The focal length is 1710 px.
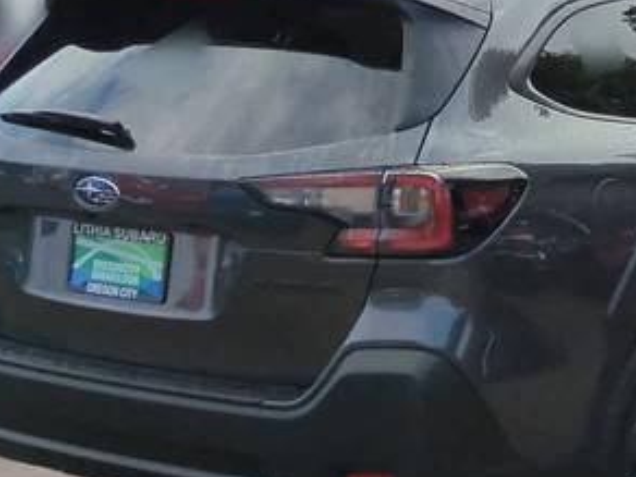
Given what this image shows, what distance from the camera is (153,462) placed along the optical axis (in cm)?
419

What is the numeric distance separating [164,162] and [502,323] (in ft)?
2.96

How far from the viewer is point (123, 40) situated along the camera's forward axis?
4.60 metres

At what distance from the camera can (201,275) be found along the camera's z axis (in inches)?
161

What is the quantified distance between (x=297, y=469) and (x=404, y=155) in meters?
0.76

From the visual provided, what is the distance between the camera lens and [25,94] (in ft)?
15.4

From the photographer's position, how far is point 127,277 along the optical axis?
4224mm

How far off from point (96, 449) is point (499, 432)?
40.3 inches

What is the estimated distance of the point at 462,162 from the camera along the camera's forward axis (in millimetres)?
3938

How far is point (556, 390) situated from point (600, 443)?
0.24 m

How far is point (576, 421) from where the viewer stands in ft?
13.6

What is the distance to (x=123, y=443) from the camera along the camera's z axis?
4.24 m

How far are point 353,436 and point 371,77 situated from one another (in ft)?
2.86

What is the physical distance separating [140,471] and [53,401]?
29 cm

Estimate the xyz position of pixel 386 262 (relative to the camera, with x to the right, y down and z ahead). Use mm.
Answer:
(155, 54, 3888)

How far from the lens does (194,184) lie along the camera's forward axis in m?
4.07

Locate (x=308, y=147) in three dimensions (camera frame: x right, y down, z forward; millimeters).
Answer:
(-22, -214, 4028)

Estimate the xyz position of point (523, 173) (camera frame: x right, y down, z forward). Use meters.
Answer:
(0.48, -0.15, 4.02)
